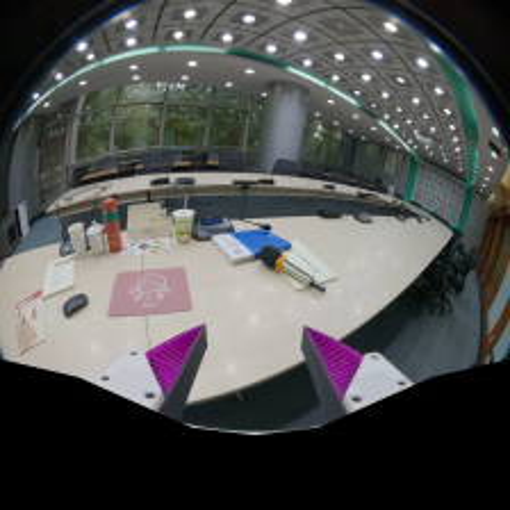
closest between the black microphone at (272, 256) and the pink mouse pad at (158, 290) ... The pink mouse pad.
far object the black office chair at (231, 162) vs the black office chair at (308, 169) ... The black office chair at (308, 169).
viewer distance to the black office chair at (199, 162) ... 115.7 in.
